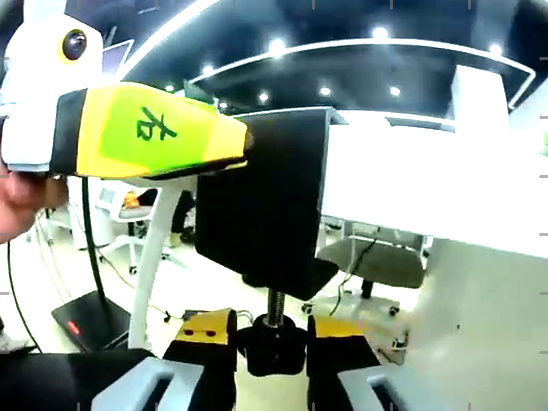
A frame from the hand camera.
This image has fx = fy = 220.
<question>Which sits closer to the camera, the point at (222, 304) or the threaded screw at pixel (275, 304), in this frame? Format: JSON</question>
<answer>{"estimate": "threaded screw at pixel (275, 304)"}</answer>
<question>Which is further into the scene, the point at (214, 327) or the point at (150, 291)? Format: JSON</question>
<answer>{"estimate": "point at (150, 291)"}</answer>
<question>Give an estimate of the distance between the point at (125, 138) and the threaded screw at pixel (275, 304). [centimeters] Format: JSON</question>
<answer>{"estimate_cm": 8.6}</answer>
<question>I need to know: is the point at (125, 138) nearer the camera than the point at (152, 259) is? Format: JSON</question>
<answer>{"estimate": true}</answer>
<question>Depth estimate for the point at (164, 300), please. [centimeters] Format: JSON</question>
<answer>{"estimate_cm": 104.8}</answer>
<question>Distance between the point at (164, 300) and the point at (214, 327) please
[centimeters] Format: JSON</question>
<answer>{"estimate_cm": 122.9}</answer>
